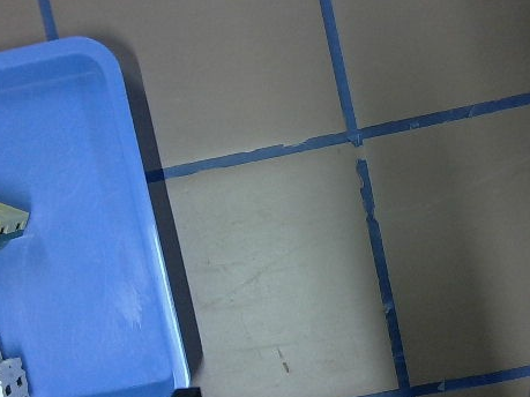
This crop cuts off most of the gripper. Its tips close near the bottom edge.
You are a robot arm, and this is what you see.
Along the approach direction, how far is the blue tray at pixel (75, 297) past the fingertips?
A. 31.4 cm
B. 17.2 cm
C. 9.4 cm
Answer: A.
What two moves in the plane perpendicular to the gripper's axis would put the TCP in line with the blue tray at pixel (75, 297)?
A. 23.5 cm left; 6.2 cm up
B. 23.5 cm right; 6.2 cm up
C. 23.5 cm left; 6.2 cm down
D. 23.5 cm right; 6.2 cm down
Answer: C.
